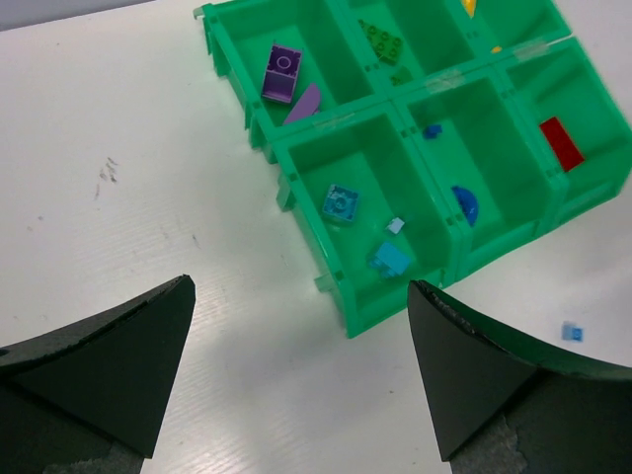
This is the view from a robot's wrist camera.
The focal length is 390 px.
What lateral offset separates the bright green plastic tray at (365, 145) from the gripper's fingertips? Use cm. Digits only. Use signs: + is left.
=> -5.6
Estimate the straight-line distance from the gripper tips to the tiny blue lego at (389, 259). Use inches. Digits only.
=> 9.1
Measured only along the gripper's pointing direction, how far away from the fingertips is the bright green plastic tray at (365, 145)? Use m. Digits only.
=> 0.255
